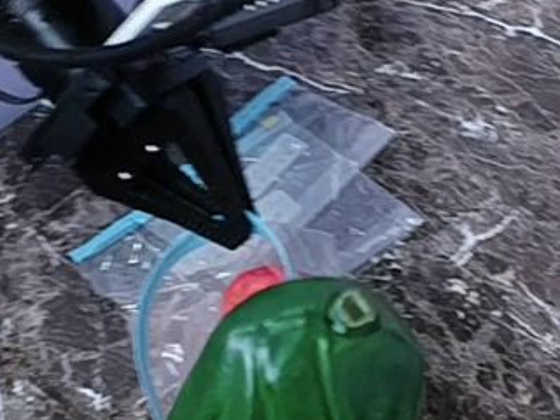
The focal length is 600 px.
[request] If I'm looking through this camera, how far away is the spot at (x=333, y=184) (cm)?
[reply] 48.2 cm
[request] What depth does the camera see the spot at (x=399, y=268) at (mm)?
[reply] 423 mm
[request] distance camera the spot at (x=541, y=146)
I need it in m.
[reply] 0.468 m
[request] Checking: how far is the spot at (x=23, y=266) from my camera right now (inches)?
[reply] 19.5 in
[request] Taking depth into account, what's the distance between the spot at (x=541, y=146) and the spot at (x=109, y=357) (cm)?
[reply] 38.3 cm
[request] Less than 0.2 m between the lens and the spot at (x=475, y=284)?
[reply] No
